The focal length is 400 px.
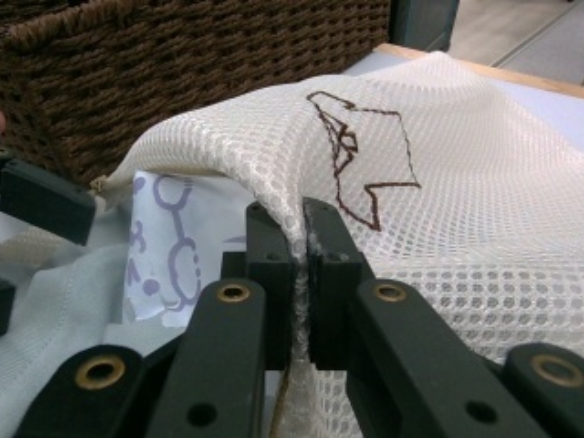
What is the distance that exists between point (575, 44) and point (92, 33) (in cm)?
239.2

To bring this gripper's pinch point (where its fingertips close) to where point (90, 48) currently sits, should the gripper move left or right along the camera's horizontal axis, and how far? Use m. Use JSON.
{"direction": "left", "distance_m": 0.109}

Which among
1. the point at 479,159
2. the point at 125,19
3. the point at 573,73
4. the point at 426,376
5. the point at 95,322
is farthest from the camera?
the point at 573,73

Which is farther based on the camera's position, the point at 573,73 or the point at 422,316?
the point at 573,73

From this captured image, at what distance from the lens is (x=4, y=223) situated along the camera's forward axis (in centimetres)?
26.1

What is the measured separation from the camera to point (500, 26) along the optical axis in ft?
7.305

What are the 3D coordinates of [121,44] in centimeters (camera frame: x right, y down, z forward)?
(-9.6, -9.8, 21.7)

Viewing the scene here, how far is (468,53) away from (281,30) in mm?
1985

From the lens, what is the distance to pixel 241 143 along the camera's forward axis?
0.367 feet

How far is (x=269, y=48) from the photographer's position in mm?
307

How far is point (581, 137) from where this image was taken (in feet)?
1.006

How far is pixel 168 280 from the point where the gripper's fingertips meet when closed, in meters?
0.074

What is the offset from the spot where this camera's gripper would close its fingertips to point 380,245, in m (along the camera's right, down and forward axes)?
(0.041, 0.006, 0.080)

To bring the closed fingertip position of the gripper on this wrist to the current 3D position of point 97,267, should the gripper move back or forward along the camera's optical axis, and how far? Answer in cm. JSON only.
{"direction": "forward", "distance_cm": 7.9}

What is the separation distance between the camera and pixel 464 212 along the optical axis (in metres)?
0.229

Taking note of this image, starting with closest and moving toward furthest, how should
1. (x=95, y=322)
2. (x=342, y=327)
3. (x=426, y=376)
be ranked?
(x=426, y=376) < (x=342, y=327) < (x=95, y=322)

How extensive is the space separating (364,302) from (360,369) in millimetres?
14

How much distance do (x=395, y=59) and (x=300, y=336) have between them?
409 mm

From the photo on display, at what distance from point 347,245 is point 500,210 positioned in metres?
0.188

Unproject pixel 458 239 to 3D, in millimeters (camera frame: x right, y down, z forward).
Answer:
(86, 11, 210)

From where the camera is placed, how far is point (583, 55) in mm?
1859

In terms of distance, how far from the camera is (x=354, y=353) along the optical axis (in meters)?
0.077

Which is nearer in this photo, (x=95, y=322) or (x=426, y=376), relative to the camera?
(x=426, y=376)

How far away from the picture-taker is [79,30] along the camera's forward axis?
0.196 meters

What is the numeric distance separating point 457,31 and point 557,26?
49.8cm

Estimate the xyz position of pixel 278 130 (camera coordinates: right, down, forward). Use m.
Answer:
(-0.005, -0.030, 0.135)
